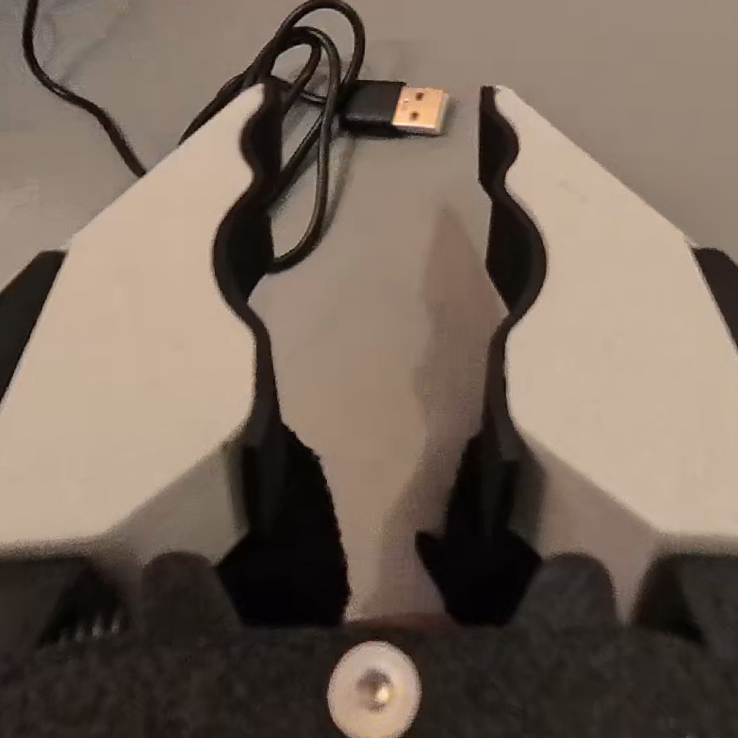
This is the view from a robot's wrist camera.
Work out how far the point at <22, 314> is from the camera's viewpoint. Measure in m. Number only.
0.086
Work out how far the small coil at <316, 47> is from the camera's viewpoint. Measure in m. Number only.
0.205
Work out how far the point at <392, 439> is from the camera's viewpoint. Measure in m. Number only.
0.177
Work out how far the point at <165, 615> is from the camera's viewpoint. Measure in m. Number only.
0.064
